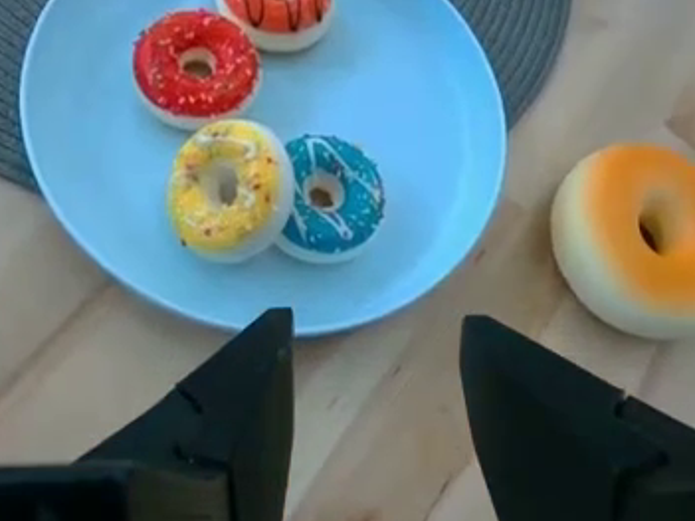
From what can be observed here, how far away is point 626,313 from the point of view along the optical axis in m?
0.249

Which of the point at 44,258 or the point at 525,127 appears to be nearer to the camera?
the point at 44,258

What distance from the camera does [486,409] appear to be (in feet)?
0.316

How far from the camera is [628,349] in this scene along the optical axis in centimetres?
26.9

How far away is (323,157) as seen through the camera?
23.6 centimetres

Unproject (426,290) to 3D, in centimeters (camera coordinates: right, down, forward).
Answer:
(2.8, 1.0, 23.0)

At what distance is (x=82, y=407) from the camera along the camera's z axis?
0.212m

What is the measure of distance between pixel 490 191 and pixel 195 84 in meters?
0.120

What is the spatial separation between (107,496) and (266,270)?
194mm

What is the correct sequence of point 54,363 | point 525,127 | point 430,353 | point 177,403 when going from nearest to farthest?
1. point 177,403
2. point 54,363
3. point 430,353
4. point 525,127

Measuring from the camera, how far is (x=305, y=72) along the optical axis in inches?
10.58

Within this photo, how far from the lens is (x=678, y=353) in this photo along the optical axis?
0.274 metres

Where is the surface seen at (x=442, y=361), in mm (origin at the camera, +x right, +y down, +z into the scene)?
(36, 38, 248)

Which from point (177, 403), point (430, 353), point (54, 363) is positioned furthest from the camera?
point (430, 353)

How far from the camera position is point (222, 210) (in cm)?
21.3

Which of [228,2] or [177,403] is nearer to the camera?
[177,403]

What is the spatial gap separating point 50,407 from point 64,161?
3.29 inches

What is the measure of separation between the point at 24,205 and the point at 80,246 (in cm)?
4.0

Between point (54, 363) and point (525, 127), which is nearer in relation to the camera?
point (54, 363)

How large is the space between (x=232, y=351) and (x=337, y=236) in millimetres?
142

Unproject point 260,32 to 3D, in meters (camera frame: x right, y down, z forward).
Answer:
(-0.035, -0.092, 0.253)

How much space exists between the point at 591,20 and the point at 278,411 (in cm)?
31.3

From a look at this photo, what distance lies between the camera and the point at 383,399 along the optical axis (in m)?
0.238
